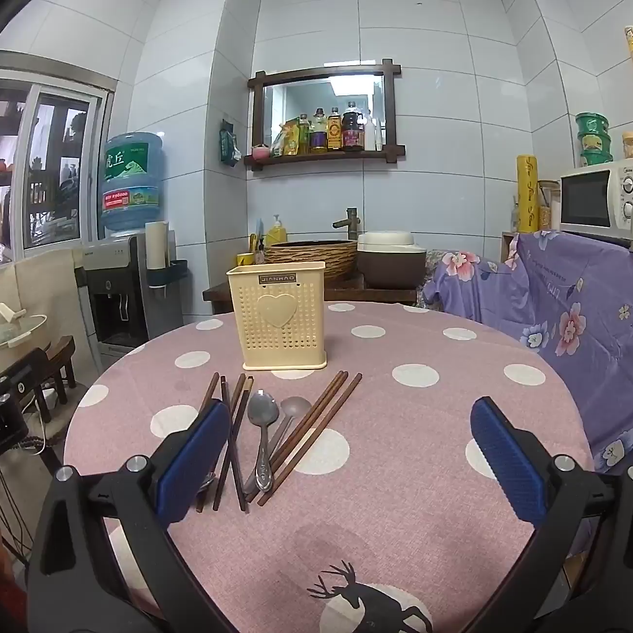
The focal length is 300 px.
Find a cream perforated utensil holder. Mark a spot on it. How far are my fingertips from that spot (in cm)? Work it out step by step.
Where the fingertips would meet: pixel (351, 397), depth ≈ 12.9 cm
Cream perforated utensil holder: pixel (278, 300), depth ≈ 42.3 cm
Forward = object depth - fingertip depth = 42.3 - 12.9 = 29.4 cm
Right of the fingertips ≈ -10.3 cm
Down from the fingertips ≈ -5.8 cm
Straight-line distance = √(forward² + right² + down²) = √(29.4² + (-10.3)² + (-5.8)²) = 31.7 cm
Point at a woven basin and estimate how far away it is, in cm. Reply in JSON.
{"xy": [338, 253], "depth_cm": 105.2}
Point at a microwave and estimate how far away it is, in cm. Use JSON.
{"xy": [589, 194], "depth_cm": 69.8}
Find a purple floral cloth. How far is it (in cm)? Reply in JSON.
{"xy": [603, 319], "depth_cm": 55.0}
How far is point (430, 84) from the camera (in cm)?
112.8
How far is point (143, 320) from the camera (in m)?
0.913
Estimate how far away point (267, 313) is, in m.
0.428
